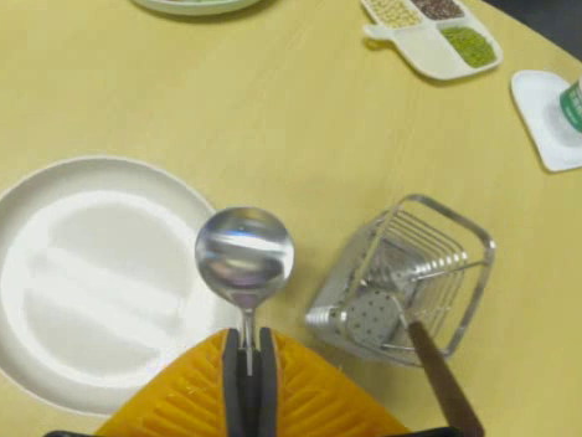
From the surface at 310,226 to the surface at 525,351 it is 25.4 centimetres.
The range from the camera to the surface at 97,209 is 28.7 centimetres.
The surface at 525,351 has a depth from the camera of 32.5 centimetres.
